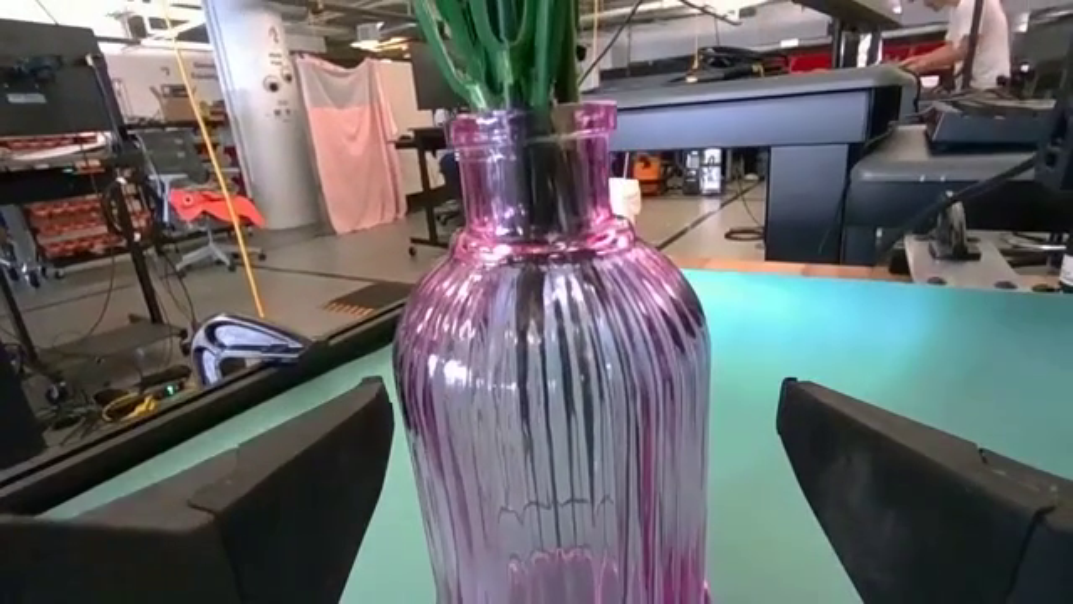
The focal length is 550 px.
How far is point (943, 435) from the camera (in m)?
0.078
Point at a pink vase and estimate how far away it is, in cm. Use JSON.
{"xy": [554, 369], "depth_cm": 8.8}
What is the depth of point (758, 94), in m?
0.536
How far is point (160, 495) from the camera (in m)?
0.061
